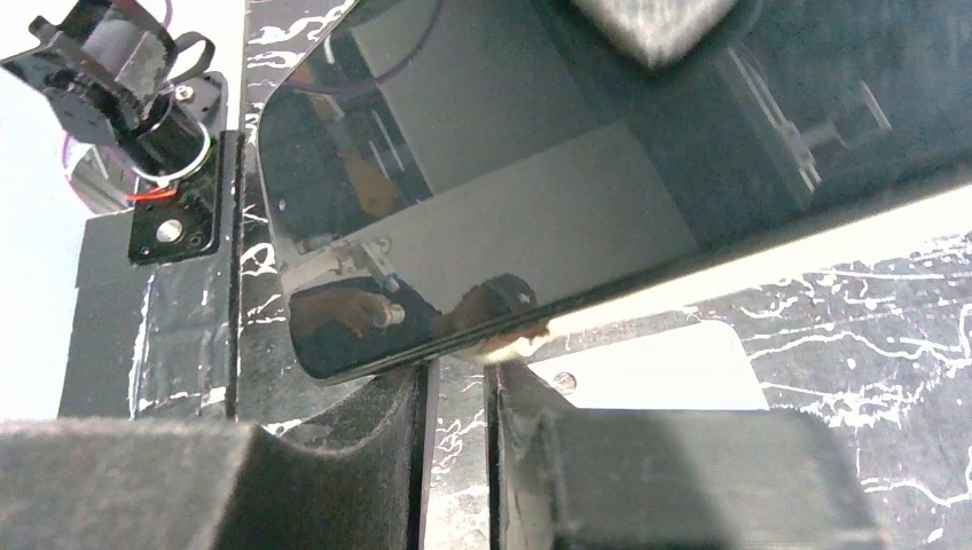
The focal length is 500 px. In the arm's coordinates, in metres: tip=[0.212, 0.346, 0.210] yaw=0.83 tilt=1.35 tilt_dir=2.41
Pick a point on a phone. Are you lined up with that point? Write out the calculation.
Phone: at (508, 174)
Where the gripper would land, going straight down: (460, 338)
Gap right in the picture ~ 0.016 m
Gap up in the picture ~ -0.008 m, after correcting for the viewing angle (in raw pixels, the point is above the landing spot)
Picture right, in the arm's axes = (cos(yaw), sin(yaw)) = (cos(0.83), sin(0.83)) = (0.675, 0.738)
Picture up, in the arm's axes = (-sin(yaw), cos(yaw)) = (-0.738, 0.675)
Move = gap right * picture right + gap up * picture up = 0.016 * (0.675, 0.738) + (-0.008) * (-0.738, 0.675) = (0.017, 0.006) m
Goal = tip + move = (0.212, 0.346) + (0.017, 0.006) = (0.229, 0.352) m
Distance to move = sqrt(0.017**2 + 0.006**2) = 0.018 m
Lined up (within 0.02 m)? 0.018 < 0.02, so yes
